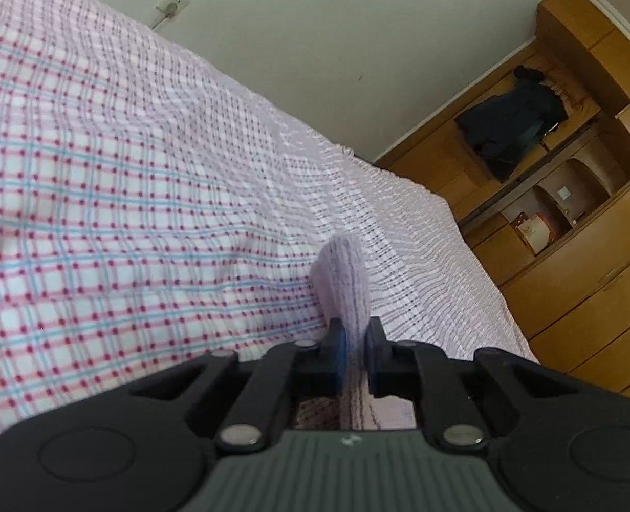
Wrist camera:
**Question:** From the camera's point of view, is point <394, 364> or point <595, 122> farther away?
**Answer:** Point <595, 122> is the more distant one.

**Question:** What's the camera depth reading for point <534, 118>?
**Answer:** Roughly 2.81 metres.

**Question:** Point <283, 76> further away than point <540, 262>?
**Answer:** no

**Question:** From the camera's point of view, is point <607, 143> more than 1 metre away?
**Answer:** yes

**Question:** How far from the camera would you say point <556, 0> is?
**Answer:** It's 2.35 metres away.

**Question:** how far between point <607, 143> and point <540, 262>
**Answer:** Roughly 1.47 metres in a straight line.

